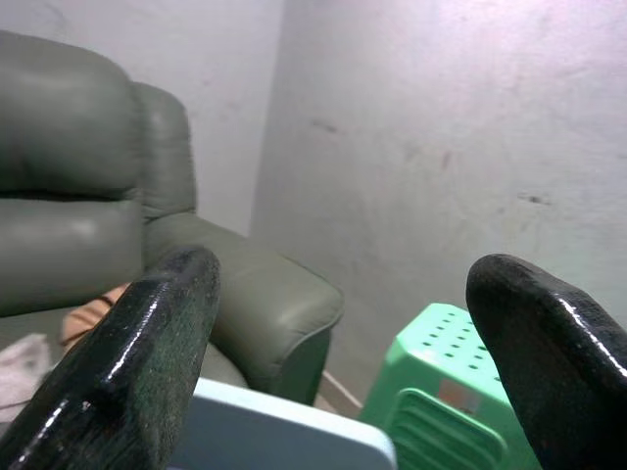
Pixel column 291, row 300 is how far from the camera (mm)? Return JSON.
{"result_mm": 802}

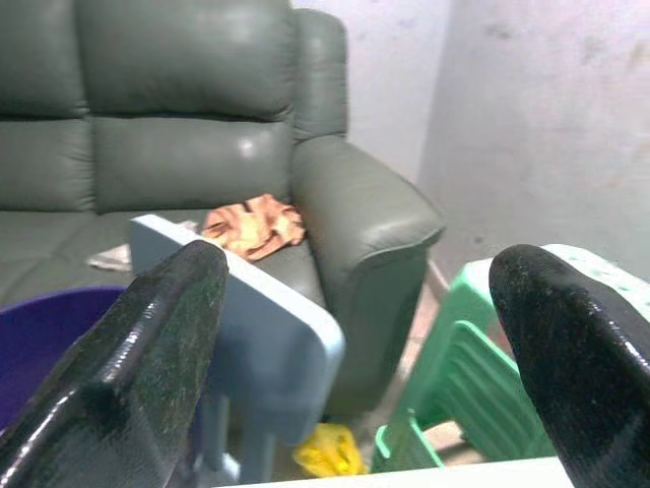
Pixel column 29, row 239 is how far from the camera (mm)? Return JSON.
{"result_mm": 880}

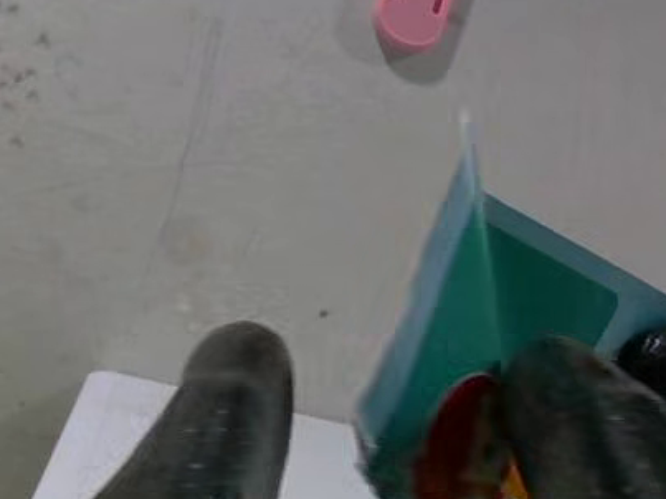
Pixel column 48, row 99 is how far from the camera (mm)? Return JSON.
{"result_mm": 644}

